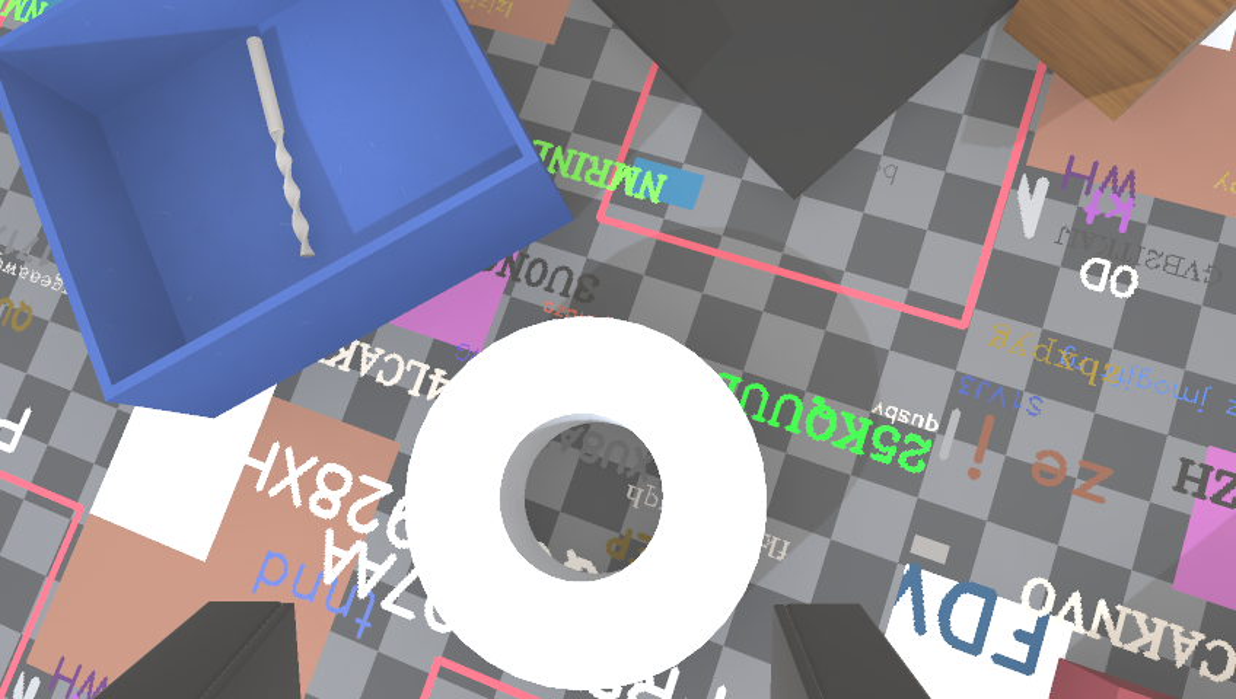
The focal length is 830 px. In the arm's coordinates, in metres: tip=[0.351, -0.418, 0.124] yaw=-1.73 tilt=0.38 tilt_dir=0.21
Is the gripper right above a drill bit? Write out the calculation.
Drill bit: at (277, 137)
Going straight down, the gripper lands at: (615, 614)
Gap right in the picture ≈ -0.085 m
Gap up in the picture ≈ 0.106 m
Picture right, in the arm's axes = (cos(yaw), sin(yaw)) = (cos(-1.73), sin(-1.73)) = (-0.159, -0.987)
Picture up, in the arm's axes = (-sin(yaw), cos(yaw)) = (0.987, -0.159)
Move = gap right × picture right + gap up × picture up = -0.085 × (-0.159, -0.987) + 0.106 × (0.987, -0.159) = (0.118, 0.067) m
New position = tip + move = (0.351, -0.418) + (0.118, 0.067) = (0.469, -0.351) m
Distance to move = √(0.118² + 0.067²) = 0.136 m
Lined up (within 0.02 m)? 0.136 ≥ 0.02, so no
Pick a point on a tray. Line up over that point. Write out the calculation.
Tray: at (206, 179)
Going straight down, the gripper lands at: (615, 614)
Gap right in the picture ≈ -0.104 m
Gap up in the picture ≈ 0.098 m
Picture right, in the arm's axes = (cos(yaw), sin(yaw)) = (cos(-1.73), sin(-1.73)) = (-0.159, -0.987)
Picture up, in the arm's axes = (-sin(yaw), cos(yaw)) = (0.987, -0.159)
Move = gap right × picture right + gap up × picture up = -0.104 × (-0.159, -0.987) + 0.098 × (0.987, -0.159) = (0.113, 0.087) m
New position = tip + move = (0.351, -0.418) + (0.113, 0.087) = (0.464, -0.331) m
Distance to move = √(0.113² + 0.087²) = 0.143 m
Already lined up (within 0.02 m)? 0.143 ≥ 0.02, so no
